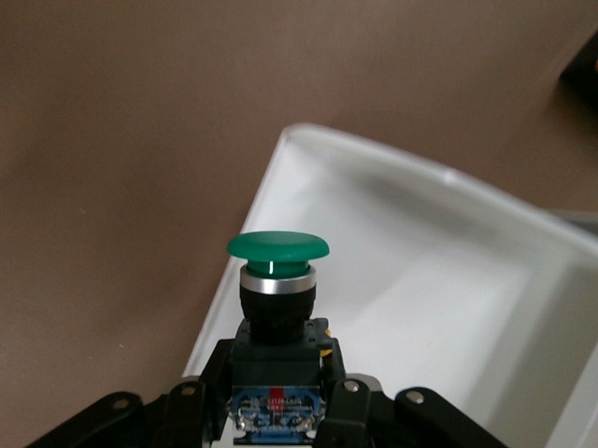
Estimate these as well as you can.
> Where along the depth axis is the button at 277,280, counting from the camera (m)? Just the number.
0.128
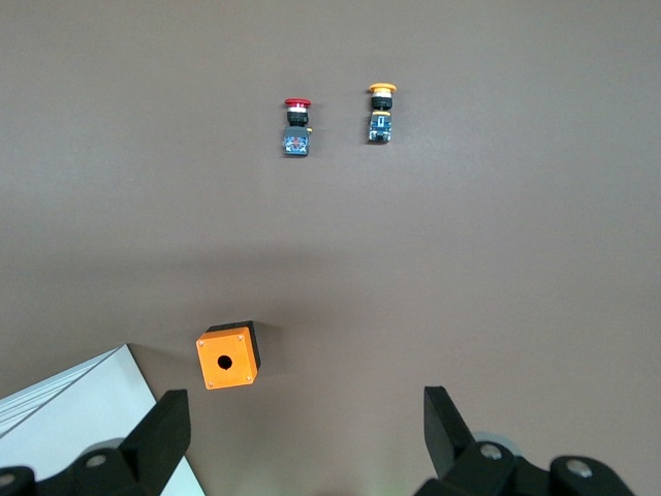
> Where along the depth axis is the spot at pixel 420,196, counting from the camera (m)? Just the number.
0.604
